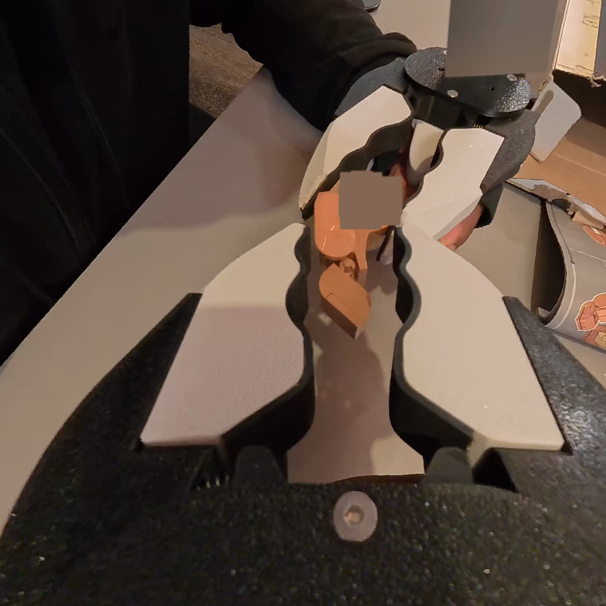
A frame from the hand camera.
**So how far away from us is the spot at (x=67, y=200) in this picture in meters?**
0.237

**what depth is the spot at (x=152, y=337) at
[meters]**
0.088

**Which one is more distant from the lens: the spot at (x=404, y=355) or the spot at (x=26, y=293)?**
spot at (x=26, y=293)

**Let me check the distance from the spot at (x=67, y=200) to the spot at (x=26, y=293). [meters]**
0.058

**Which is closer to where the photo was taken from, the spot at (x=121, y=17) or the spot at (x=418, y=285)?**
spot at (x=418, y=285)

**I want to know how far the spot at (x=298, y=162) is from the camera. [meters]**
0.316

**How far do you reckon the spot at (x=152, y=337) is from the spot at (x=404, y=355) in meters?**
0.054

